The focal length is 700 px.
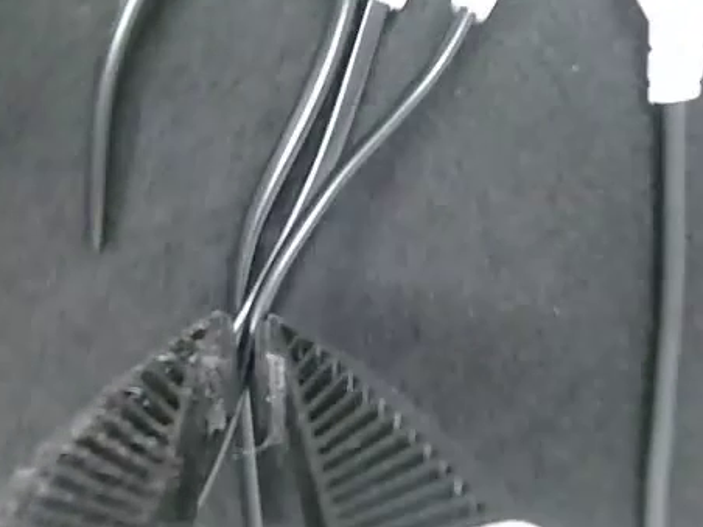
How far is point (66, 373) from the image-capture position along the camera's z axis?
0.491 ft

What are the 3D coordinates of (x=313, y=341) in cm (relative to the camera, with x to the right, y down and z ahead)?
(-0.7, 1.3, 12.2)

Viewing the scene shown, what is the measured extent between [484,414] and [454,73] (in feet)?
0.258

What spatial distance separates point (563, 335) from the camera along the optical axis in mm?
167

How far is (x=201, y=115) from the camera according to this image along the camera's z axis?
13.9cm

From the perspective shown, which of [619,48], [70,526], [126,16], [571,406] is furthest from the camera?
[571,406]

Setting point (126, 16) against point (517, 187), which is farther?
point (517, 187)

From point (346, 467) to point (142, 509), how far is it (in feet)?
0.087

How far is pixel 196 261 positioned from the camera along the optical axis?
14.7 centimetres

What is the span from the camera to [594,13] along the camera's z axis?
0.478 feet

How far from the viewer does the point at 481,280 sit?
16.0cm

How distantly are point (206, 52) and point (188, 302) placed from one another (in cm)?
5.2

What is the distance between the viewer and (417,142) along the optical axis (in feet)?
0.484

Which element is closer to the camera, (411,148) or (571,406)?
(411,148)

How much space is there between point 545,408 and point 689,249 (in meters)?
0.048

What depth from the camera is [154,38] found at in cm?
13.3

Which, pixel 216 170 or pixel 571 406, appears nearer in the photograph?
pixel 216 170

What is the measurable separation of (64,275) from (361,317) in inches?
2.53

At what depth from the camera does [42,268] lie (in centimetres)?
14.2

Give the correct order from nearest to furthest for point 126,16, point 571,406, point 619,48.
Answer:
1. point 126,16
2. point 619,48
3. point 571,406

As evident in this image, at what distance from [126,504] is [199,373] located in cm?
2.9

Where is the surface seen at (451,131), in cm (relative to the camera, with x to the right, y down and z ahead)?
(2.1, -2.7, 14.8)

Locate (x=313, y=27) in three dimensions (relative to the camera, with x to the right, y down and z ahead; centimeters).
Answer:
(-0.7, -4.6, 13.7)
